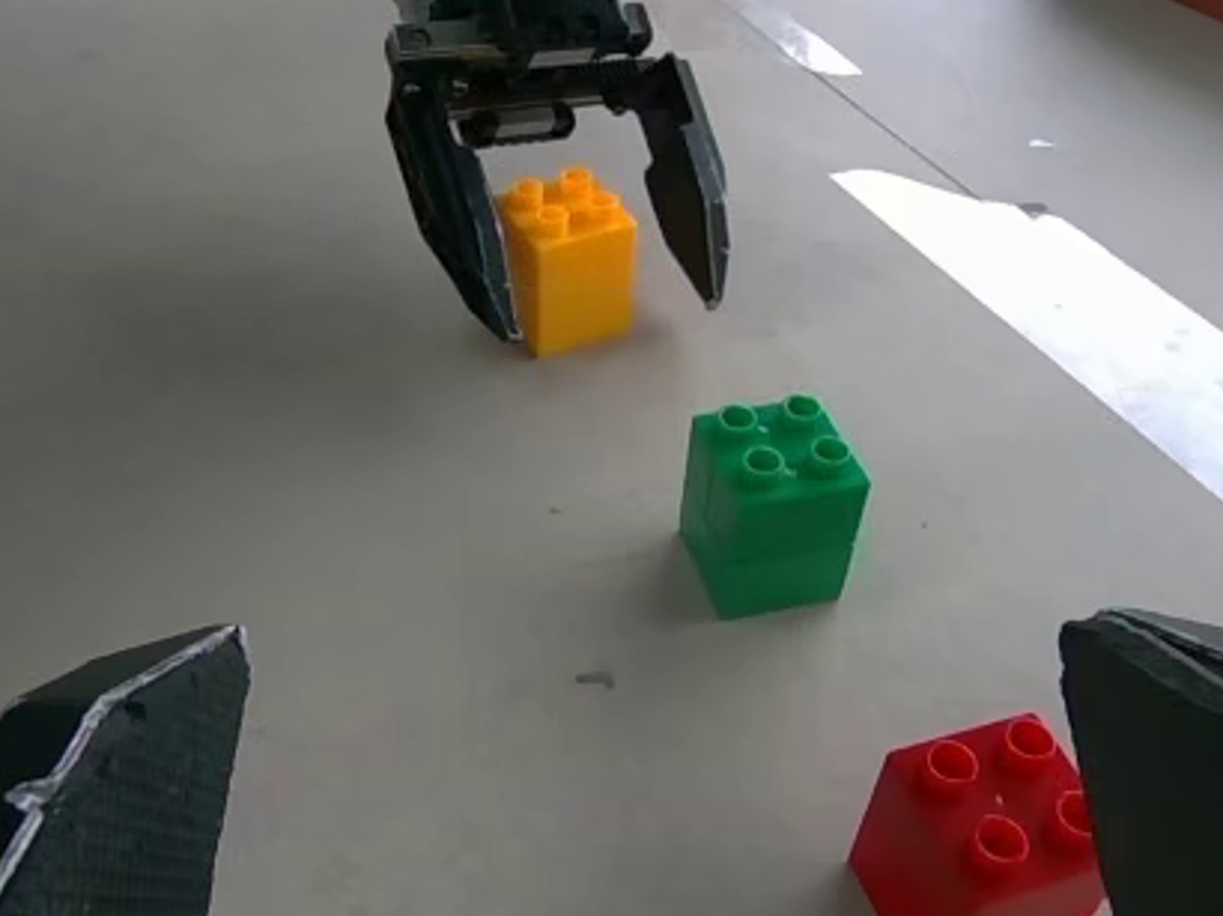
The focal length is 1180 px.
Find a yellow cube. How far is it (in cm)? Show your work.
Position in the image: (565, 231)
Opposite edges: (561, 173), (589, 343)
Size in pixels = √((589 − 561)² + (343 − 173)²) = 172 px
Physical size ≈ 4.8 cm
Distance = focal length × physical size / size in pixels = 1180 × 4.8 / 172 = 32.9 cm
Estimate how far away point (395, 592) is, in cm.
27.3
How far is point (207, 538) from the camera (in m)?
0.286
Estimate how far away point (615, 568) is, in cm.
27.9
